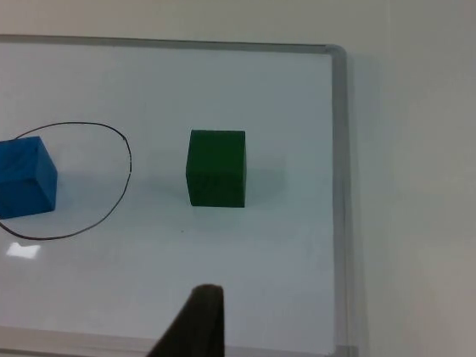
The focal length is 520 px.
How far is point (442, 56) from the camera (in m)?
0.597
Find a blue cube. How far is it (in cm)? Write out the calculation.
Pixel: (17, 177)
Edge pixels: (11, 140), (22, 215)
Size in pixels = √((22 - 11)² + (215 - 140)²) = 76 px
True size ≈ 6.7 cm
Depth = focal length · true size / size in pixels = 520 · 6.7 / 76 = 45.8 cm
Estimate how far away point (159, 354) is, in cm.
8.7
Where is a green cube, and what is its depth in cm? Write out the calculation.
Pixel: (216, 169)
Edge pixels: (215, 131), (215, 206)
Size in pixels = 206 - 131 = 75 px
True size ≈ 6.8 cm
Depth = focal length · true size / size in pixels = 520 · 6.8 / 75 = 47.1 cm
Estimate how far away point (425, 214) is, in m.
0.458
